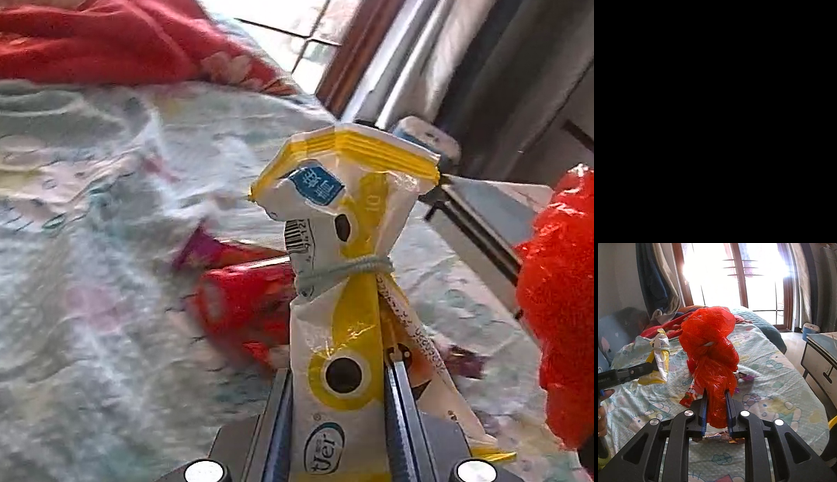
Operator: What's the range from the camera to pixel <345, 257>?
Robot: The depth is 128mm.
Operator: What's the range from the camera to the red quilt at pixel <9, 26>?
Robot: The depth is 357mm.
Operator: What's the range from the camera to pixel <249, 407>?
Robot: The depth is 220mm.
Operator: What's the range from the camera to pixel <51, 144>?
Robot: The depth is 304mm.
Operator: What's the range from the camera to the snack pouch at pixel <343, 337>?
Robot: The depth is 116mm.
Operator: What's the range from the camera to pixel <74, 264>?
Robot: The depth is 223mm.
